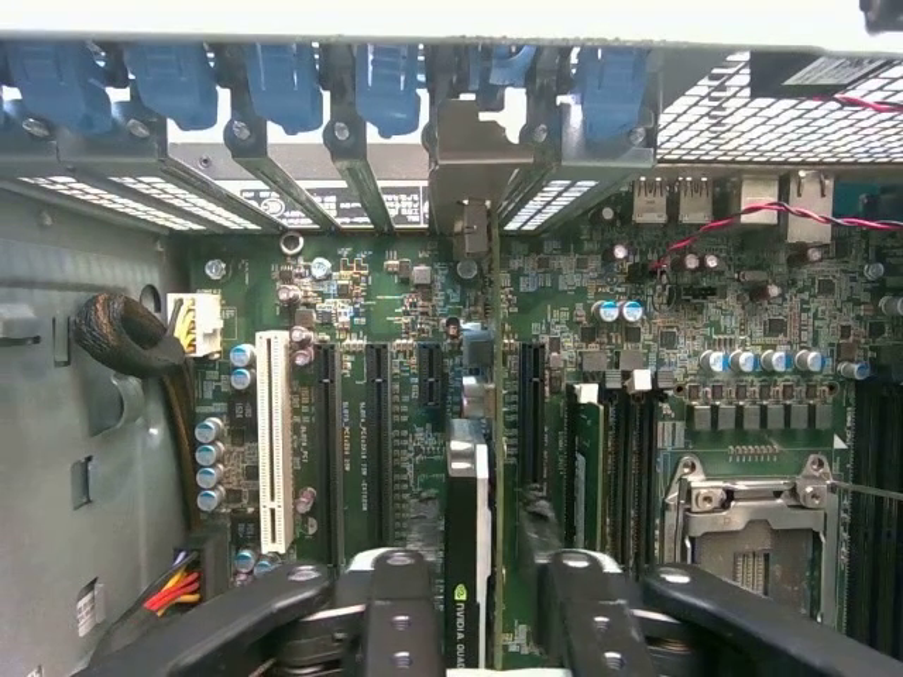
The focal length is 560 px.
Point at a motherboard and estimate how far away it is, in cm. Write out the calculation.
Location: (669, 394)
Endpoints: (198, 471), (853, 398)
Size in pixels = √((853 − 198)² + (471 − 398)²) = 659 px
Real size ≈ 27.1 cm
Distance from the camera = focal length × real size ÷ size in pixels = 560 × 27.1 ÷ 659 = 23.0 cm
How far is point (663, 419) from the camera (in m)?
0.230
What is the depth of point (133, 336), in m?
0.172
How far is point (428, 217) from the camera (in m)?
0.207
